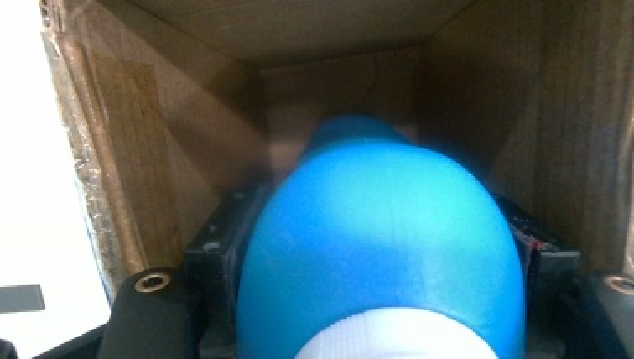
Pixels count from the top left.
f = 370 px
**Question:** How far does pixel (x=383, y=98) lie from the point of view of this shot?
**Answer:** 22.2 centimeters

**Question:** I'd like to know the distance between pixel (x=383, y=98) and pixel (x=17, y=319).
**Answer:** 31.3 centimeters

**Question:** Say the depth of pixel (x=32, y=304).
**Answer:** 27.4 centimeters

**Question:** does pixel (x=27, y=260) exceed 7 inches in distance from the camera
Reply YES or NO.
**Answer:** YES

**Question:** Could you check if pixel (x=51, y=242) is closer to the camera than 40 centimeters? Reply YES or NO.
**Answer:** YES

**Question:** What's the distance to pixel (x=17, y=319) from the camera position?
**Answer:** 27.7 centimeters

